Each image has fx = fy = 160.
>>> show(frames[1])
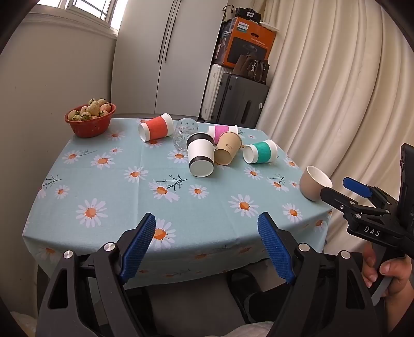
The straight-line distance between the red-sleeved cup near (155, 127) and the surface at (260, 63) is 1.199 metres.
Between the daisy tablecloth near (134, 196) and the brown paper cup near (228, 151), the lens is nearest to the daisy tablecloth.
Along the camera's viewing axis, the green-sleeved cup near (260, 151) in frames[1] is 0.438 metres out.
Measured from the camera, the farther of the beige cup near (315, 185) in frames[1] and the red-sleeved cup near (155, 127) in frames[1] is the red-sleeved cup.
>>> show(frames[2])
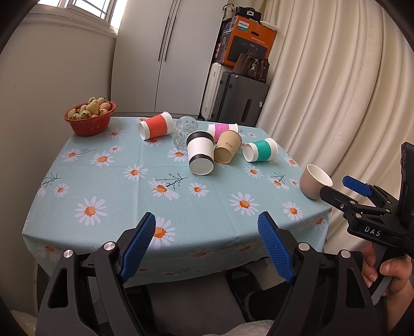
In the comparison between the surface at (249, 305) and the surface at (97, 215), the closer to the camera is the surface at (97, 215).
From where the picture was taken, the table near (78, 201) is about 0.224 metres away.
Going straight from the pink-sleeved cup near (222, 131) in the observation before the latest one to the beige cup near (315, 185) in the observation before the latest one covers 0.310 metres.
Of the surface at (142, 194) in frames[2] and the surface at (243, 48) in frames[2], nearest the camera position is the surface at (142, 194) in frames[2].
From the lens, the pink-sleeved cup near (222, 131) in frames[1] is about 0.468 metres away.
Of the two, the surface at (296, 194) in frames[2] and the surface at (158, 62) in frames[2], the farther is the surface at (158, 62) in frames[2].
